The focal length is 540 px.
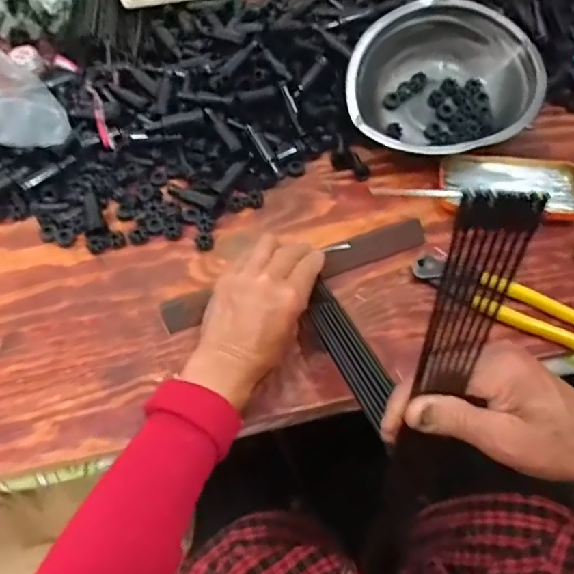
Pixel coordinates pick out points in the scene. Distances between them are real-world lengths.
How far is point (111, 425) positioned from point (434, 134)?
461 millimetres

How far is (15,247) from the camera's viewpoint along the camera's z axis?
563 mm

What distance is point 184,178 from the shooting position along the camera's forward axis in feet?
1.960

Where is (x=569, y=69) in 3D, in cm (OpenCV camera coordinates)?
(35.3, -27.2, 67.4)

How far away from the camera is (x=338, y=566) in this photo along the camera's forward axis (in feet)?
1.801

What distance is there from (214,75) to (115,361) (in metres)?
0.364

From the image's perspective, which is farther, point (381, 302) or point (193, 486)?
point (381, 302)

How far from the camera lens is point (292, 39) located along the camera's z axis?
2.157 feet

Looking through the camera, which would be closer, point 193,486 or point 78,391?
point 193,486

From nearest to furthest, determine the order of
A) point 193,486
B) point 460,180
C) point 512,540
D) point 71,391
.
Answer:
point 193,486 → point 71,391 → point 512,540 → point 460,180

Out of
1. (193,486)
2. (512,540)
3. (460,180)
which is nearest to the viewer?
(193,486)

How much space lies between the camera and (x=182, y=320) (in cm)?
50.0

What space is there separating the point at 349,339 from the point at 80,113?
17.02 inches

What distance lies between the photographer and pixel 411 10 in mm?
601

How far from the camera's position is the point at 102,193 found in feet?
1.916

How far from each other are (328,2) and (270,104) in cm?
23.1

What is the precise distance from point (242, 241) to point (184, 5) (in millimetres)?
441

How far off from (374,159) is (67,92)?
380 mm

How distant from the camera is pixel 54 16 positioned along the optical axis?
2.460 ft

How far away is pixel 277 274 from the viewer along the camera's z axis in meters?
0.443

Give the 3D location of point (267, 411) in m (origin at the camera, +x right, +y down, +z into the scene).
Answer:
(-0.016, 0.104, 0.456)

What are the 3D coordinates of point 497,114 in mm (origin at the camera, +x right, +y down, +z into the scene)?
(246, -202, 633)

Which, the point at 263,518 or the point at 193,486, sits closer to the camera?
the point at 193,486
